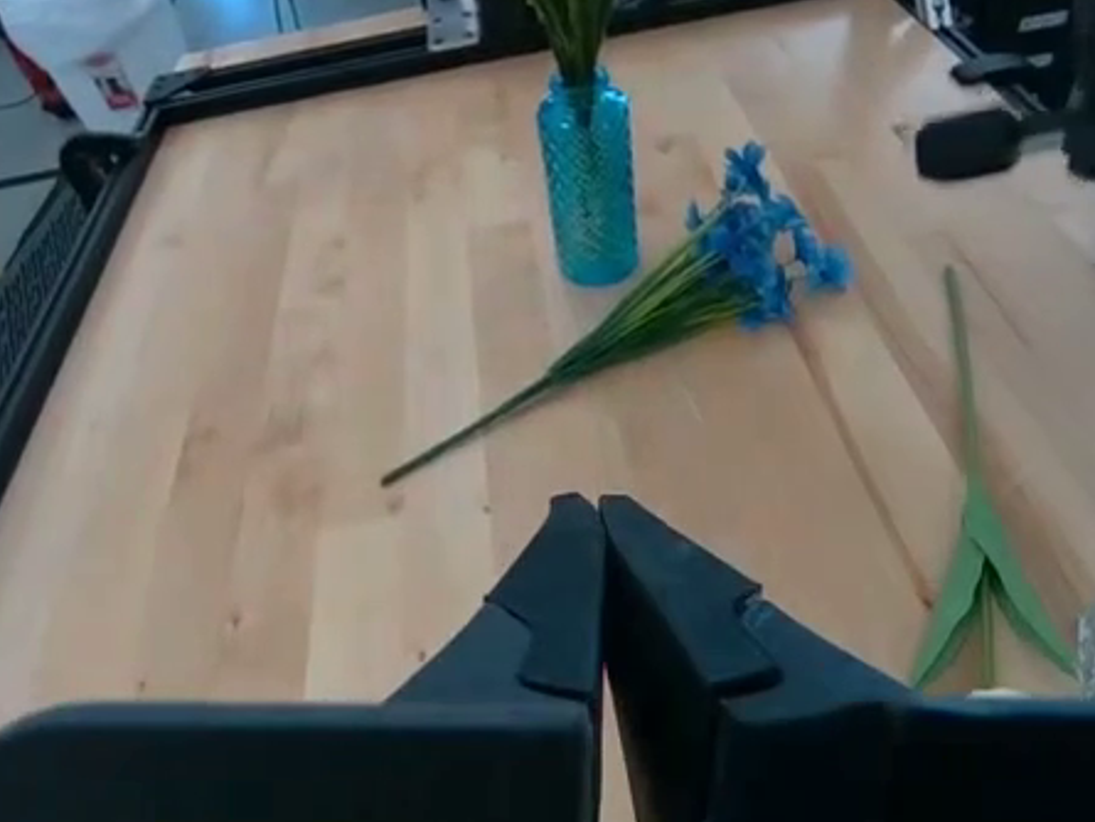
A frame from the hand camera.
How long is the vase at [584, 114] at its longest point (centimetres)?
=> 13
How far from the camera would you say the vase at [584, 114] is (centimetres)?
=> 47
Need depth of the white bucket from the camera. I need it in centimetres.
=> 226
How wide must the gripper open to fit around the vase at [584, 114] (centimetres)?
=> 5
